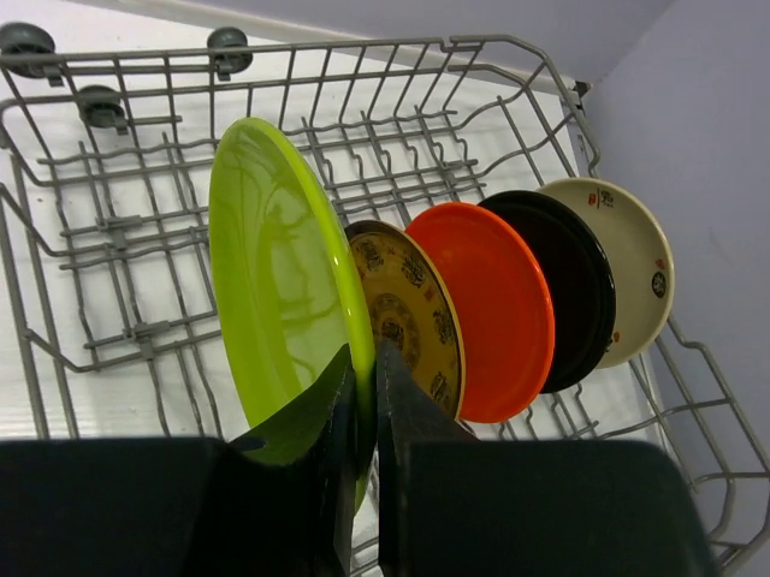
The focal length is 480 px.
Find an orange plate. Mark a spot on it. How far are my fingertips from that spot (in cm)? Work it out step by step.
Where the fingertips would meet: at (370, 353), depth ≈ 14.9 cm
Orange plate: at (487, 267), depth ≈ 30.6 cm
Forward = object depth − fingertip depth = 30.6 − 14.9 = 15.7 cm
Right of the fingertips ≈ 7.0 cm
Down from the fingertips ≈ -3.5 cm
Straight-line distance = √(forward² + right² + down²) = √(15.7² + 7.0² + (-3.5)²) = 17.5 cm
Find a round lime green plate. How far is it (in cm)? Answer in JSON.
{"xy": [286, 285], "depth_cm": 19.7}
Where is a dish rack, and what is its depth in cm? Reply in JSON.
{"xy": [410, 125], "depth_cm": 46.4}
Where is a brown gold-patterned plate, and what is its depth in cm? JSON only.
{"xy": [410, 305], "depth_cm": 29.4}
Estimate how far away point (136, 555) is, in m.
0.030
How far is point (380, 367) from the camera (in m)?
0.114
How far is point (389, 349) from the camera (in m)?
0.133
